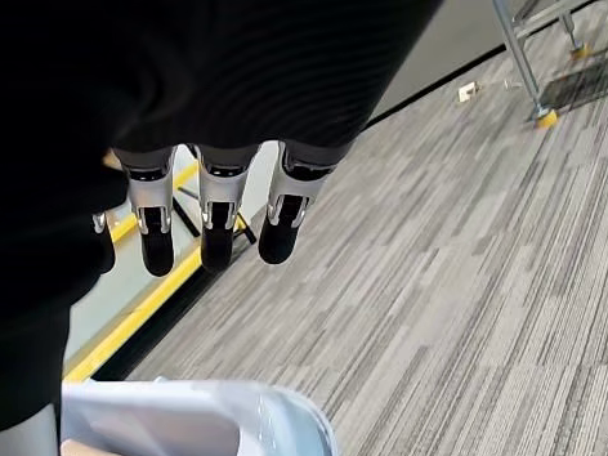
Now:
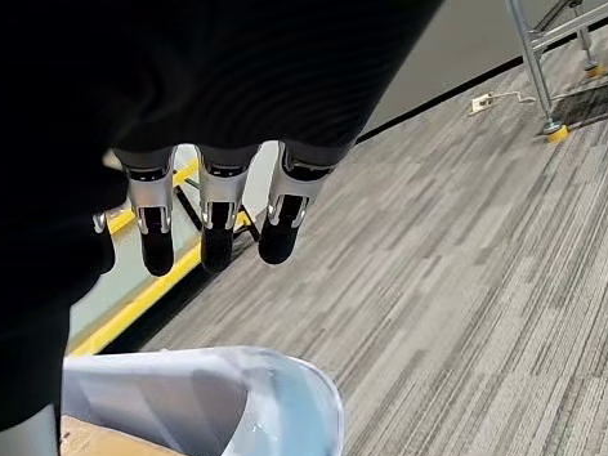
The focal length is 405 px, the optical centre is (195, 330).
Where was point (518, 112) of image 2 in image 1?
[505, 100]
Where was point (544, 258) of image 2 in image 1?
[542, 245]
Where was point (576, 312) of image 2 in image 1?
[578, 299]
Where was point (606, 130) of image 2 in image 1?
[595, 112]
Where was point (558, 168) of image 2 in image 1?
[550, 153]
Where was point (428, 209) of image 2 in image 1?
[422, 202]
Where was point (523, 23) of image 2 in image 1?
[504, 12]
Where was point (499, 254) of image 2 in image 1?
[496, 243]
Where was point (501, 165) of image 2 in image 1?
[492, 153]
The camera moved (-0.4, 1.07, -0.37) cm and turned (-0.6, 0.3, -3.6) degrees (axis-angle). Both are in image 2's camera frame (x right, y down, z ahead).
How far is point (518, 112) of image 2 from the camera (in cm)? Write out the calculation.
In image 1: (505, 100)
Lens distortion: small
Without the rotation = (505, 100) rotated by (0.6, -0.3, 3.6) degrees = (517, 115)
Parallax in y = 115 − 112 = 3 px, too small to triangulate
Estimated depth ≈ 143.3 cm
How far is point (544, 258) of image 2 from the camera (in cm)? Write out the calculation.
In image 1: (542, 245)
Lens distortion: small
Without the rotation = (542, 245) rotated by (0.6, -0.3, 3.6) degrees = (544, 263)
Parallax in y = 263 − 258 = 5 px, too small to triangulate
Estimated depth ≈ 81.5 cm
